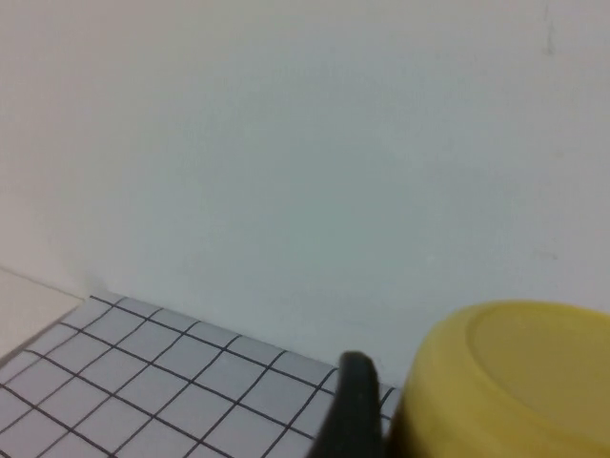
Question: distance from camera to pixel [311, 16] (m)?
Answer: 0.279

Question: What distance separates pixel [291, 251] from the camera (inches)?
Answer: 14.5

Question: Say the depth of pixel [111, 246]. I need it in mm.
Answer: 491

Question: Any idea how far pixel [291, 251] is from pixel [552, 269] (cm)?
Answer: 15.8

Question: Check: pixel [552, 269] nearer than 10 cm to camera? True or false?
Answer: False.

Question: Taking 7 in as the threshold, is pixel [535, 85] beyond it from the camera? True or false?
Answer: True.

